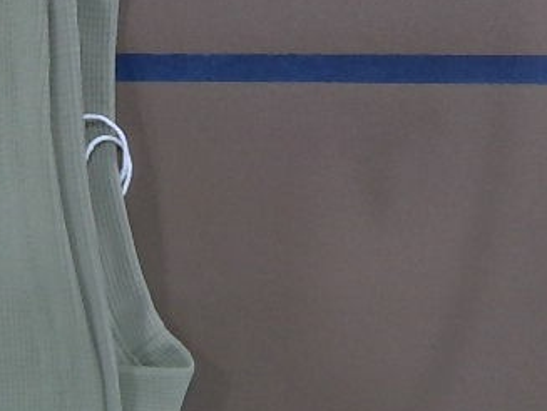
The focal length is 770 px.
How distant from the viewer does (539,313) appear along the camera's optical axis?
27.2 centimetres

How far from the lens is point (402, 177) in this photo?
269mm

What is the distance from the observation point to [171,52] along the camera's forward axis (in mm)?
270

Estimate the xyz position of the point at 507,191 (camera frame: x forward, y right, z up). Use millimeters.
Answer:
(268, 82, 5)

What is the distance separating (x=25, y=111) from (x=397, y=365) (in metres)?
0.158

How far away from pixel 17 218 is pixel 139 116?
55 mm

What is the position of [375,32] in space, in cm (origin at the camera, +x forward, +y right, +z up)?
(26.4, 3.5, 6.0)

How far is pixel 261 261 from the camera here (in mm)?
276

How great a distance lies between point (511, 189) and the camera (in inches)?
10.54

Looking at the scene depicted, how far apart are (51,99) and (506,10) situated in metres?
0.160

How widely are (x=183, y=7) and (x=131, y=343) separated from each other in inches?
4.71

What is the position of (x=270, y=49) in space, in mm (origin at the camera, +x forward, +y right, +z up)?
(267, -1, 55)

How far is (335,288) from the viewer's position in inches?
10.86

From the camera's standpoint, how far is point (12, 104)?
26.9cm

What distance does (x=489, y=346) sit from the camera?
27.5 cm

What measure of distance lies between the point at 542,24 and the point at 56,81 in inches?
6.67

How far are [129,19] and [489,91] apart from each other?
0.128 m

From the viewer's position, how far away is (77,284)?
27.5cm
